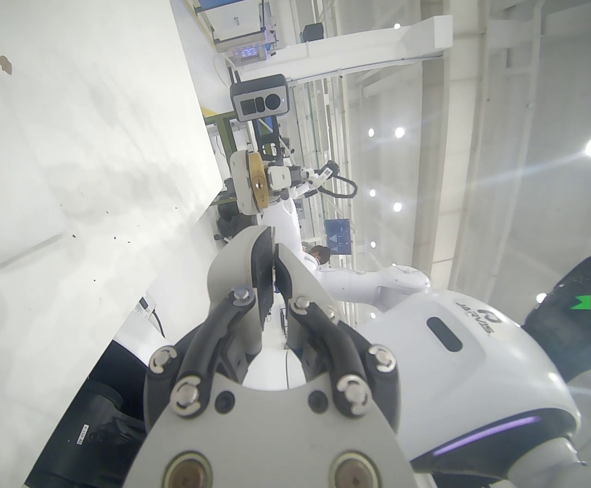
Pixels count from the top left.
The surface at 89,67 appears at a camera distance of 0.230 meters.
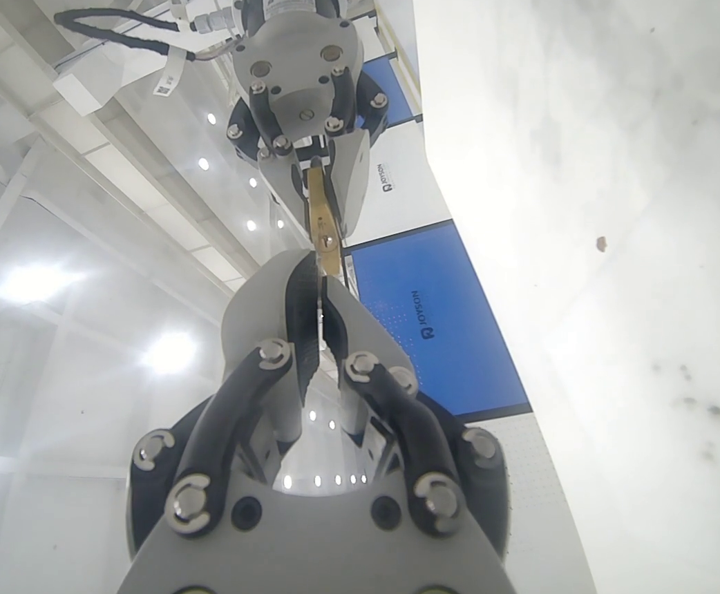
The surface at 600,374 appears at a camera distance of 0.300 meters.
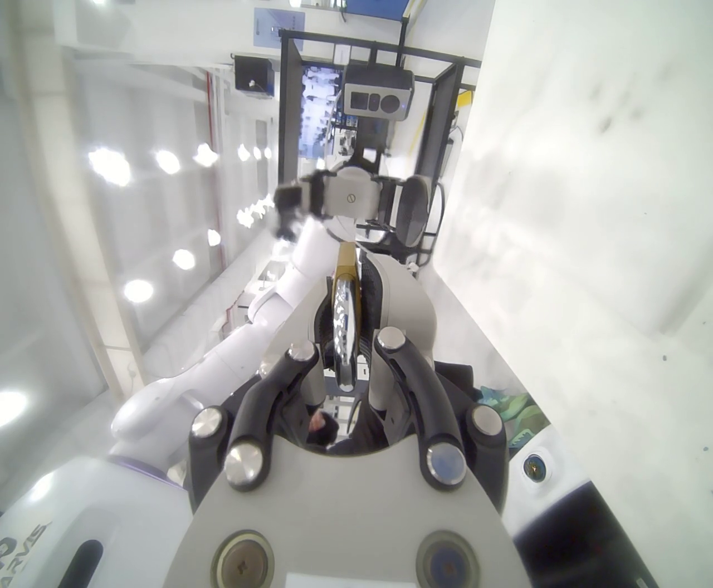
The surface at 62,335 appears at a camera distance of 3.058 meters.
